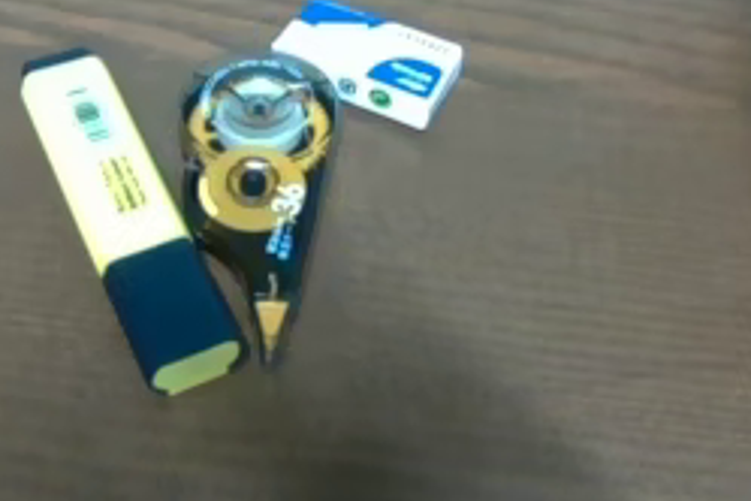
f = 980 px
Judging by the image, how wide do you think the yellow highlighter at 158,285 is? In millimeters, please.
24 mm
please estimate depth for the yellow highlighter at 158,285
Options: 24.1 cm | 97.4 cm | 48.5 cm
24.1 cm
